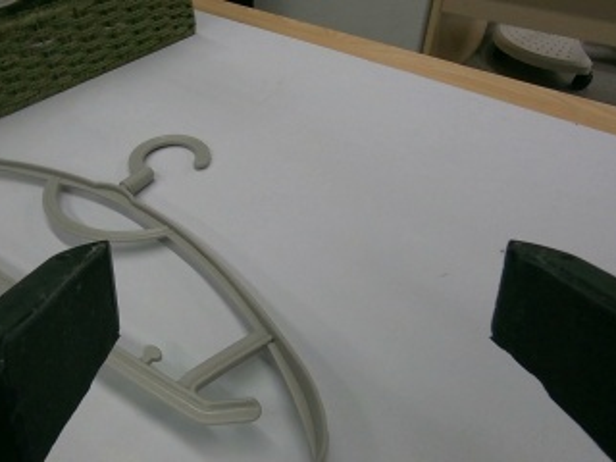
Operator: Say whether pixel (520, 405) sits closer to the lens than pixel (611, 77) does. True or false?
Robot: True
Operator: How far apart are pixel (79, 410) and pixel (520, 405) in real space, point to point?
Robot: 20.8 cm
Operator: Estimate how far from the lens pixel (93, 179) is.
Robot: 30.9 cm
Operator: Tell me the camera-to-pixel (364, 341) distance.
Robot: 22.3 cm
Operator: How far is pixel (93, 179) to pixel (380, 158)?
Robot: 22.4 cm
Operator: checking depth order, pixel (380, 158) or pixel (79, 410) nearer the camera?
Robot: Pixel (79, 410)
